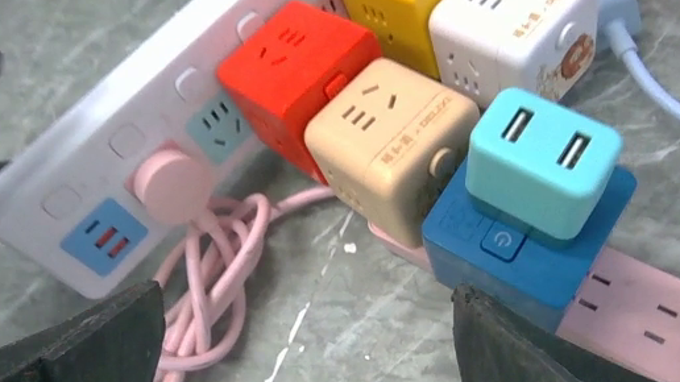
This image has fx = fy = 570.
[INFO] width (the pink socket located at [168, 185]): 37 mm
[INFO] range the pink socket located at [168, 185] to the blue cube socket located at [544, 152]: 181 mm
[INFO] the blue cube socket located at [544, 152] depth estimate: 169 mm
[INFO] width of the blue cube socket located at [544, 152] in scene: 41 mm
